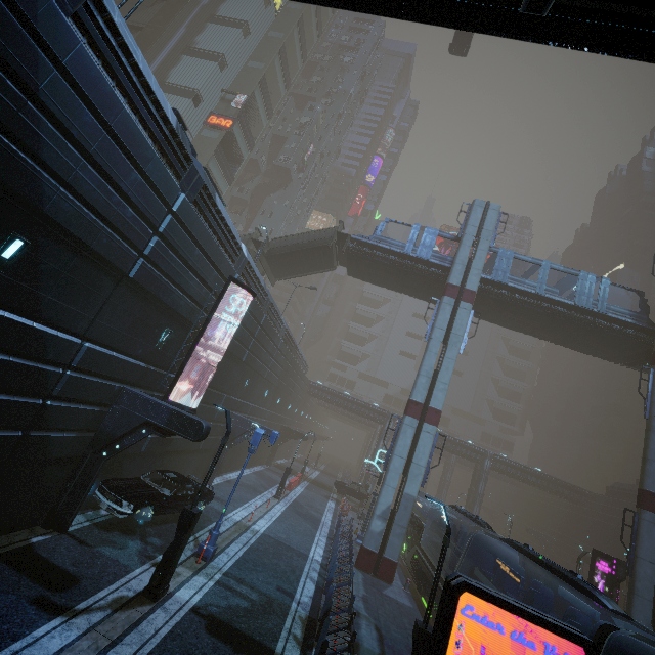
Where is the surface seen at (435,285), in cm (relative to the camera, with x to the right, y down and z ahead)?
(883, -348, 2680)

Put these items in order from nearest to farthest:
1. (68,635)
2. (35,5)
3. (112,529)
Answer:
1. (35,5)
2. (68,635)
3. (112,529)

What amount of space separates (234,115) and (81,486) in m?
40.6

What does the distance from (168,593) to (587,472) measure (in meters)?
81.5

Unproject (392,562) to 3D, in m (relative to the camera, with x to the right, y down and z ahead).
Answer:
(3.68, 13.31, 18.56)

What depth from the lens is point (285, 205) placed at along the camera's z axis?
55.2 metres

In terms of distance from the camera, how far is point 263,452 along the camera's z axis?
37438 mm

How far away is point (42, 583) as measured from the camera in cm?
853

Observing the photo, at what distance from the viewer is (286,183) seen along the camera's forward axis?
5647cm

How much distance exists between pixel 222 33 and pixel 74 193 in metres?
44.0

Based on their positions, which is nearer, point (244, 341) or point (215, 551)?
point (215, 551)

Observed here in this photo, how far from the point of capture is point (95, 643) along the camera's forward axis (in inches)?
295

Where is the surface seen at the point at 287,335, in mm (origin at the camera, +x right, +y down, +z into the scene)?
(-3857, 732, 31250)

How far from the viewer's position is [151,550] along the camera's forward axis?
39.6ft

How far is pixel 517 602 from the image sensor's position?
225 inches

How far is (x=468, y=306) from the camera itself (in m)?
23.3

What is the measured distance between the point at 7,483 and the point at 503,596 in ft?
42.0

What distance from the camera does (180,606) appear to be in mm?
9828

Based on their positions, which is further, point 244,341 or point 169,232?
point 244,341

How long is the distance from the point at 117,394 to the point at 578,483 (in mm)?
85116

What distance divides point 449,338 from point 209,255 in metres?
16.4

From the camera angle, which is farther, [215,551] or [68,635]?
[215,551]

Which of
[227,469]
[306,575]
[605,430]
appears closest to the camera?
[306,575]
